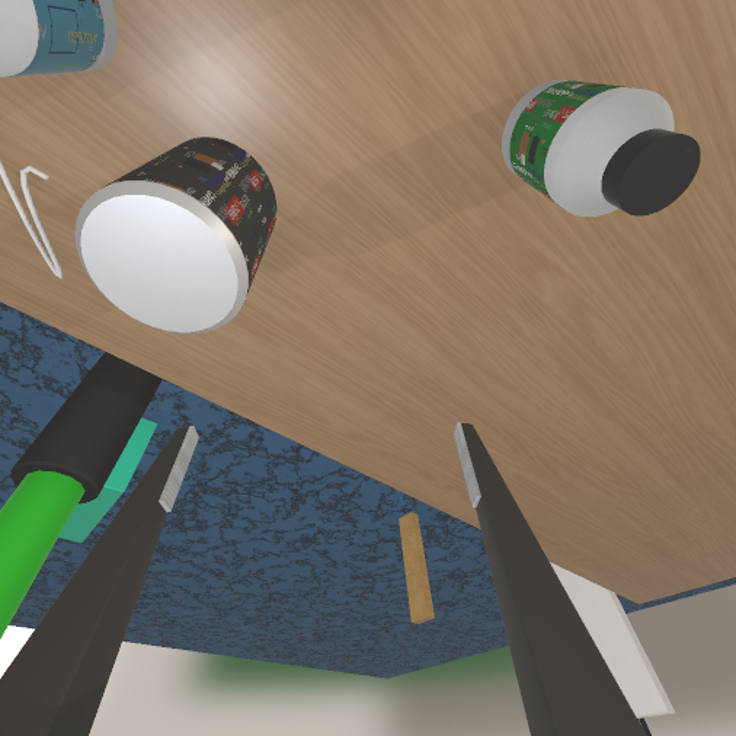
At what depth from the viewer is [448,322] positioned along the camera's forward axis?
1.064ft

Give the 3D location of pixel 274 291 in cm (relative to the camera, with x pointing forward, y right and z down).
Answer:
(29.6, -7.6, -6.2)

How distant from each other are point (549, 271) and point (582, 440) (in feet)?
0.811

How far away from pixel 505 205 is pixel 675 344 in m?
0.234

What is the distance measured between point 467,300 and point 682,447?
1.244 ft

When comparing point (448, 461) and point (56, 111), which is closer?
point (56, 111)

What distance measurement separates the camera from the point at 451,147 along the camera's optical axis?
238 millimetres

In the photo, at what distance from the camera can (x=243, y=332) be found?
12.57 inches

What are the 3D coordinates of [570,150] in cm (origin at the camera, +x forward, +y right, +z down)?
(17.0, 9.2, -9.9)

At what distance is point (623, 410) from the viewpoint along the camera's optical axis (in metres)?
0.414

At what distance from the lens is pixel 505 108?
22.6cm

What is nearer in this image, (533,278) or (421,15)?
(421,15)

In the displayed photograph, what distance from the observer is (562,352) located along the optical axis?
354 mm

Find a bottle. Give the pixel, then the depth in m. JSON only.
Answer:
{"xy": [31, 21], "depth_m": 0.139}

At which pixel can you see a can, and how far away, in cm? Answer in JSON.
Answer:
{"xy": [179, 236], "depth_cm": 15.6}

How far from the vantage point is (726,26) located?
0.208 m

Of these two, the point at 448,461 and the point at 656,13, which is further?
the point at 448,461

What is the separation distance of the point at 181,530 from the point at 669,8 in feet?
7.926

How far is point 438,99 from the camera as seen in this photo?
221 mm
